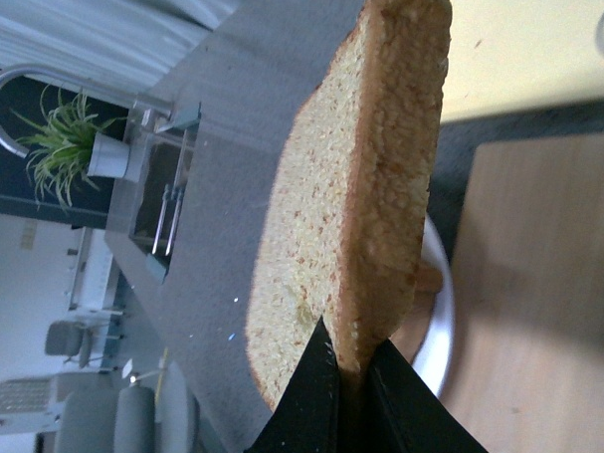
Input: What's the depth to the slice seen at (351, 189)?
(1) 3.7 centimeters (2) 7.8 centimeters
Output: (2) 7.8 centimeters
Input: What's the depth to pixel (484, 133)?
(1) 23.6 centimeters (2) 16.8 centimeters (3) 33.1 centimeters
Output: (1) 23.6 centimeters
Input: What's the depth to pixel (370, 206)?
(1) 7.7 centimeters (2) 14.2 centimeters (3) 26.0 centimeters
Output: (1) 7.7 centimeters
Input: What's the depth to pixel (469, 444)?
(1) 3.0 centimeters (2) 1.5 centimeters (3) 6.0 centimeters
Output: (3) 6.0 centimeters
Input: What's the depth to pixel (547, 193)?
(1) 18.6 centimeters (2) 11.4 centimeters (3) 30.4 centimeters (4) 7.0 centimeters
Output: (1) 18.6 centimeters
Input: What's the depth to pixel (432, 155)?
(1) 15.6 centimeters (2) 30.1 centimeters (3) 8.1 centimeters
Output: (3) 8.1 centimeters
